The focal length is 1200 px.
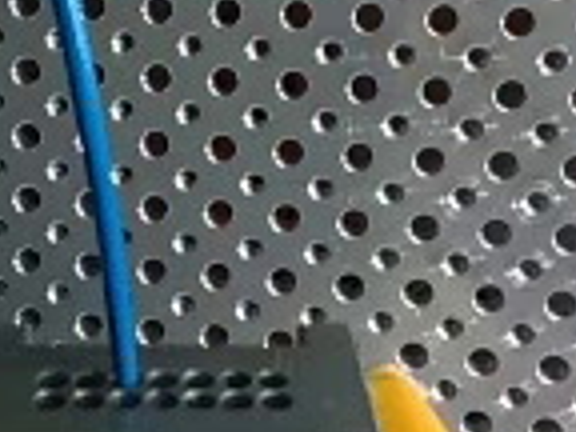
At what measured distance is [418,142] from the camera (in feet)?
1.150

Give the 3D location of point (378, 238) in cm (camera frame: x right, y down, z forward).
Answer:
(2.6, 0.6, 35.9)

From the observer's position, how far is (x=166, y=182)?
0.360m

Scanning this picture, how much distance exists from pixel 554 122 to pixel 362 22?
60mm

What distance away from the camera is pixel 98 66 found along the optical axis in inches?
13.89

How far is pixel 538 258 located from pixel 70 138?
0.464 ft

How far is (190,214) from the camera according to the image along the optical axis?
362 mm

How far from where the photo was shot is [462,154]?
351 mm

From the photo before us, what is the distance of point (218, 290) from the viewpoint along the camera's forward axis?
368 millimetres

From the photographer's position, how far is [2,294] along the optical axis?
1.236 feet

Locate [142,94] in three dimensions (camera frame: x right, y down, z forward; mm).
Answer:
(-43, -36, 353)

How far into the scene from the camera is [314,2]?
1.123 ft

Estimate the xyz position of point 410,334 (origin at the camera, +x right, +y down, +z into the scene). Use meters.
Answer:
(0.036, 0.035, 0.367)

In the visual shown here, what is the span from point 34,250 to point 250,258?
6.8 centimetres

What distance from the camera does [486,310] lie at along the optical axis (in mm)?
364
